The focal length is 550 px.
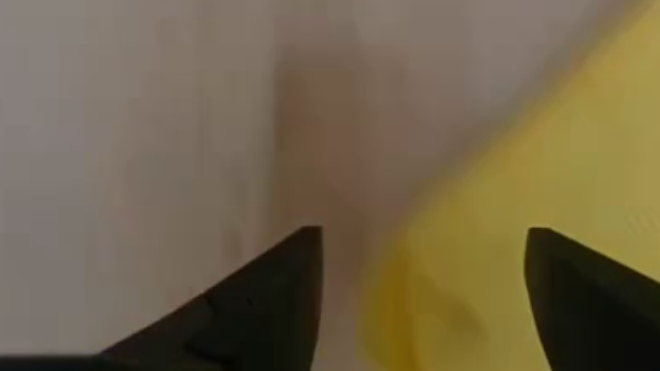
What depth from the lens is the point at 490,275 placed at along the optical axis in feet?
0.405

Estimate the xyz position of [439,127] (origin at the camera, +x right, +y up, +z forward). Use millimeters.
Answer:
(26, 13, 124)

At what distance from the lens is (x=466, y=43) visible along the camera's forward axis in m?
0.121

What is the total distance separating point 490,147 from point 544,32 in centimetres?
3.0

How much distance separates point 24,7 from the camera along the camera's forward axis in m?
0.119

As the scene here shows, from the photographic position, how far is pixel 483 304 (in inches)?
4.88

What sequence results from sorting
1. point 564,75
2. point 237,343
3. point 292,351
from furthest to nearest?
point 564,75, point 292,351, point 237,343

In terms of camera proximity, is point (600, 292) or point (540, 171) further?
point (540, 171)

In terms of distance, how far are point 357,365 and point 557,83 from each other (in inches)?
3.19

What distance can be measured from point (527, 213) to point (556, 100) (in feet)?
0.087

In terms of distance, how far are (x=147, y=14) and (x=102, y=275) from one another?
5.9 cm

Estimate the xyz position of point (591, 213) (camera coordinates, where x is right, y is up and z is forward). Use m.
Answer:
(0.062, -0.007, 0.123)

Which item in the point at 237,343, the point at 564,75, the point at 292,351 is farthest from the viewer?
the point at 564,75

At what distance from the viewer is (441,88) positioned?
0.123 metres

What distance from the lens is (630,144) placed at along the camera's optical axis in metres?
0.121

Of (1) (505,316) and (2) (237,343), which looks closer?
(2) (237,343)

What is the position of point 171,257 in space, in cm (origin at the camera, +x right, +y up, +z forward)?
(-3.5, -1.6, 12.8)

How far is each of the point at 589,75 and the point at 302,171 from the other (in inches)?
2.70

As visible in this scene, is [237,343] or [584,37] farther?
[584,37]

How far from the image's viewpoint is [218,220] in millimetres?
127

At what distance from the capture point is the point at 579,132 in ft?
0.392

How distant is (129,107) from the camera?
0.403 feet

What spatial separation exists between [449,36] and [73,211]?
0.303ft
